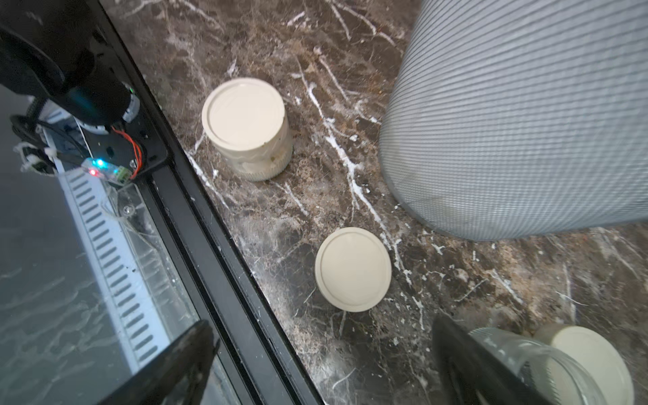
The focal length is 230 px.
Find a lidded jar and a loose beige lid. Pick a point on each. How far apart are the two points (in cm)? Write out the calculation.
Lidded jar: pixel (245, 119), depth ≈ 21.6 cm
Loose beige lid: pixel (352, 268), depth ≈ 23.4 cm
Offset in the image plane ≈ 17.2 cm
Depth offset = 23.4 - 21.6 = 1.8 cm
Total distance = sqrt(offset in the image plane^2 + depth offset^2) = sqrt(17.2^2 + 1.8^2) = 17.3 cm
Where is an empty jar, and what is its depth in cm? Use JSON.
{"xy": [518, 357], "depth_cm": 18.1}
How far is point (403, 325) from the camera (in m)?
0.237
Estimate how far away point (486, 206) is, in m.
0.183
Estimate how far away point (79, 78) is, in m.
0.221
